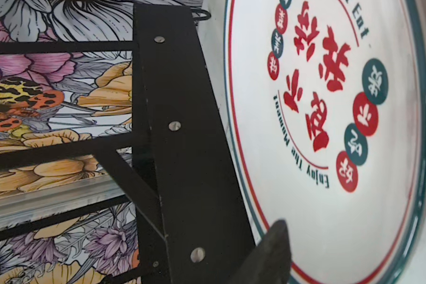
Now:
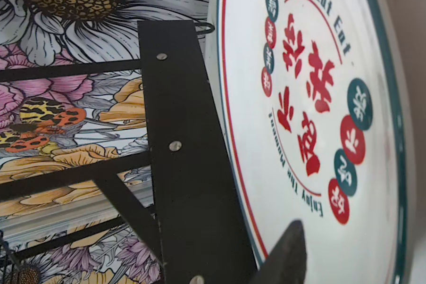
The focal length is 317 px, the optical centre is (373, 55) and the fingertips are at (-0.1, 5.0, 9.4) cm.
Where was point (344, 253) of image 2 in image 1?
[351, 216]
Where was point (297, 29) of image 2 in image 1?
[312, 16]
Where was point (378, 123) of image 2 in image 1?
[397, 97]
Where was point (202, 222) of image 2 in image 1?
[201, 199]
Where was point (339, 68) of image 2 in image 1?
[355, 50]
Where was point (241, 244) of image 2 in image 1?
[241, 221]
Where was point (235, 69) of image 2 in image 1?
[240, 53]
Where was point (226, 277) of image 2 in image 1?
[225, 249]
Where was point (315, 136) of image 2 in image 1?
[326, 114]
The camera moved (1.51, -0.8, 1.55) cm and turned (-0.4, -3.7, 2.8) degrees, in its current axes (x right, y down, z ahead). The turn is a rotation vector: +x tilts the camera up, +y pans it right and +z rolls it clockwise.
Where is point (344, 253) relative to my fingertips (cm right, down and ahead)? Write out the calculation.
Same point in image 1: (351, 216)
Lens distortion: small
Without the rotation = (351, 216) rotated by (0.4, 3.7, -2.8) degrees = (379, 213)
Disparity in y = 213 - 253 = -40 px
Pixels from centre = 213 - 55 = 158 px
Depth = (focal length × move down - pixels from centre × move ahead) / disparity = (317 × (-0.8) - 158 × 1.55) / (-40) = (-253.6 - 244.9) / (-40) = -498.5 / (-40) = 12.5 cm
Right of the camera ≈ -1.1 cm
Down from the camera ≈ 7.2 cm
Offset = (right, down, depth) - fingertips = (-1.1, 7.2, 12.5) - (-0.1, 5.0, 9.4) = (-1.0, 2.2, 3.1) cm
Between the fingers? no
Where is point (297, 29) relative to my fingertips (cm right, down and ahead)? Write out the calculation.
Same point in image 1: (312, 16)
Lens distortion: small
Without the rotation = (312, 16) rotated by (0.4, 3.7, -2.8) degrees = (331, 17)
Disparity in x = 331 - 297 = 34 px
Pixels from centre = 331 - 373 = -42 px
Depth = (focal length × move right - pixels from centre × move ahead) / disparity = (317 × 1.51 - (-42) × 1.55) / 34 = (478.67 - (-65.1)) / 34 = 543.77 / 34 = 16.0 cm
Right of the camera = (x - centre x) × depth / focal length = (297 - 373) × 16.0 / 317 = -3.8 cm
Down from the camera = (y - centre y) × depth / focal length = (29 - 55) × 16.0 / 317 = -1.3 cm
Offset = (right, down, depth) - fingertips = (-3.8, -1.3, 16.0) - (-0.1, 5.0, 9.4) = (-3.7, -6.3, 6.6) cm
Between the fingers? no
